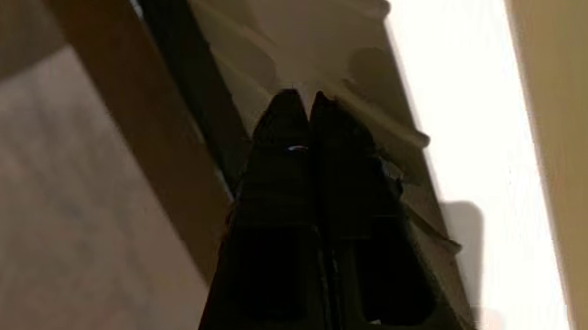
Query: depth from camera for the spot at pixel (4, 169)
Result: Close to 0.483 metres.
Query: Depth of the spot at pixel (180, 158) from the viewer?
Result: 0.538 metres or so.
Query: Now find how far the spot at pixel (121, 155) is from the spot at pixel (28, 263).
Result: approx 0.119 metres
